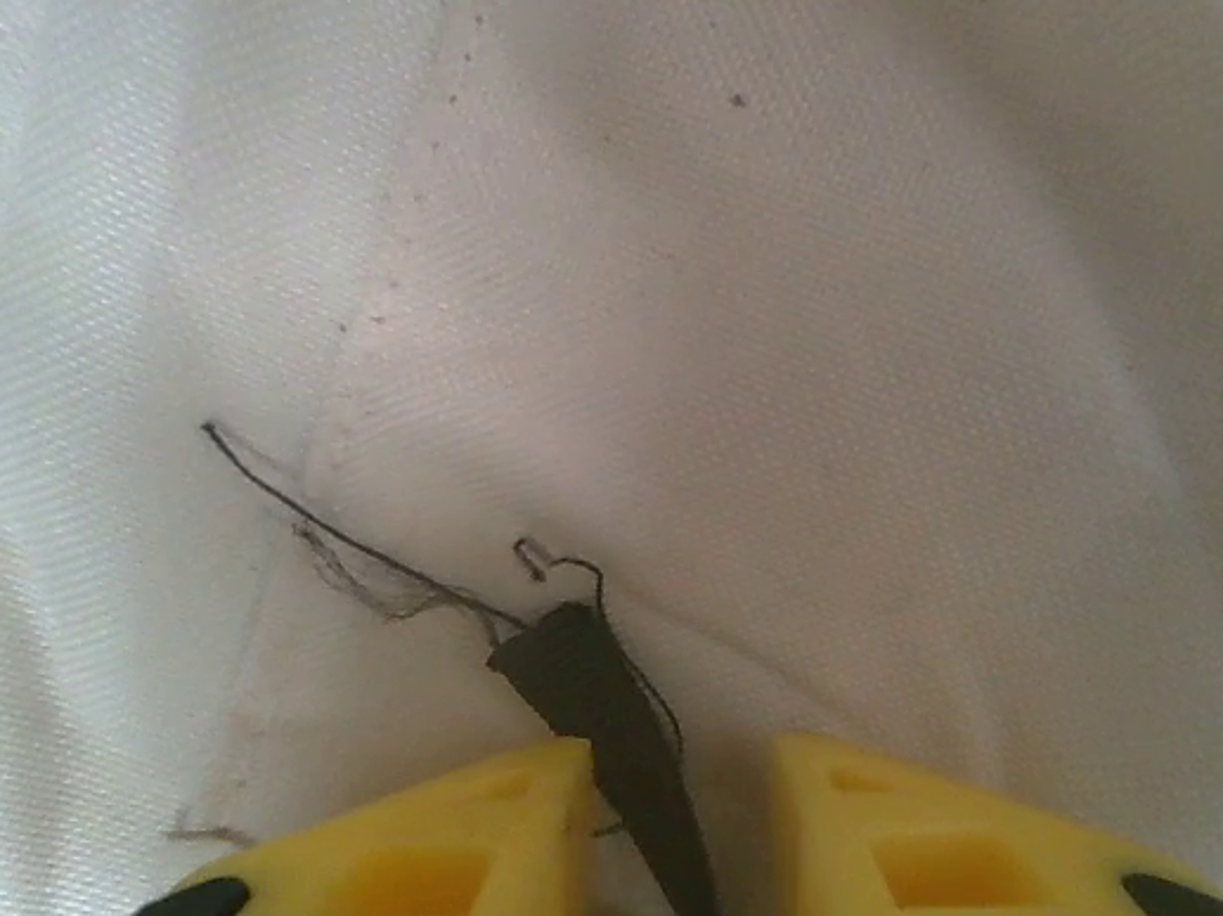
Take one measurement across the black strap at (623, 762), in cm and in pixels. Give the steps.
Real size ~ 3.4 cm
Edge pixels: (537, 626), (720, 913)
Size in pixels = sqrt((720 - 537)**2 + (913 - 626)**2) = 340 px
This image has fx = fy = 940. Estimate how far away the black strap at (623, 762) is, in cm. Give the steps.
Depth = focal length * real size / size in pixels = 940 * 3.4 / 340 = 9.4 cm
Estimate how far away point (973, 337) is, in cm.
9.1
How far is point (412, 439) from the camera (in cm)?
8.8
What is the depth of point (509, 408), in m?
0.088
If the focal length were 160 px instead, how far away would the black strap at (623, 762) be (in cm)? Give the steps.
Depth = focal length * real size / size in pixels = 160 * 3.4 / 340 = 1.6 cm
